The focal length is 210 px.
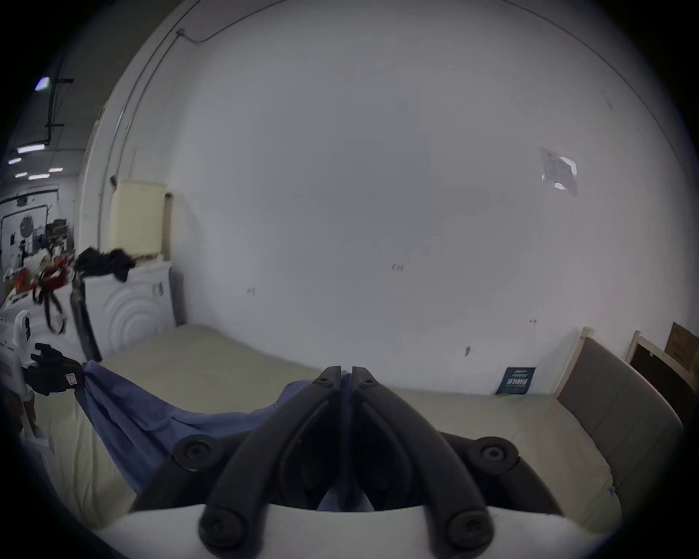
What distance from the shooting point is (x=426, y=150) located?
0.629 metres

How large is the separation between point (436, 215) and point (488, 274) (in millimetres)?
291

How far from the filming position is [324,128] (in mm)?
701

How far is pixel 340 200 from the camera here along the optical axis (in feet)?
2.424

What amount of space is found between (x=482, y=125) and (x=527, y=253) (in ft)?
1.730

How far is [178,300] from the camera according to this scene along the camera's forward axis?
43.47 inches

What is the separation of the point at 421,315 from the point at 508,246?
16.80 inches

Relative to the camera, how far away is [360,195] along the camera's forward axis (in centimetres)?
71.8

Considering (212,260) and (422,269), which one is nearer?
(422,269)

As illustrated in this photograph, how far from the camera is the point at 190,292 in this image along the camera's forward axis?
105.2 cm

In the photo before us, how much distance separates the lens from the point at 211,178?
88.3 centimetres

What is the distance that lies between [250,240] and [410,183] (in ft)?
2.358

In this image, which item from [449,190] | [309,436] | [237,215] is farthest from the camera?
[237,215]

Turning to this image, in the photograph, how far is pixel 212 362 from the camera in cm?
70.6

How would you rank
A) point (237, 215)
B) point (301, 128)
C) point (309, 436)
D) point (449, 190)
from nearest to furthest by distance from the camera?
point (309, 436), point (449, 190), point (301, 128), point (237, 215)

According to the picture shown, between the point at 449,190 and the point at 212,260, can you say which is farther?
the point at 212,260

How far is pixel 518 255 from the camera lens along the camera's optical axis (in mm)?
602

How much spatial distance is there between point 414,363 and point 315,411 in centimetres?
79.6

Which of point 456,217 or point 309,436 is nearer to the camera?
point 309,436

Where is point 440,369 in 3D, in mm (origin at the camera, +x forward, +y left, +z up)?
(740, -369, -363)

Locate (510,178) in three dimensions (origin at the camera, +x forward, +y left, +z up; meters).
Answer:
(0.561, -0.602, 0.379)

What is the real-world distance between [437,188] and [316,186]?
1.493 feet

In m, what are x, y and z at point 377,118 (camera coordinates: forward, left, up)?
(0.646, -0.109, 0.630)
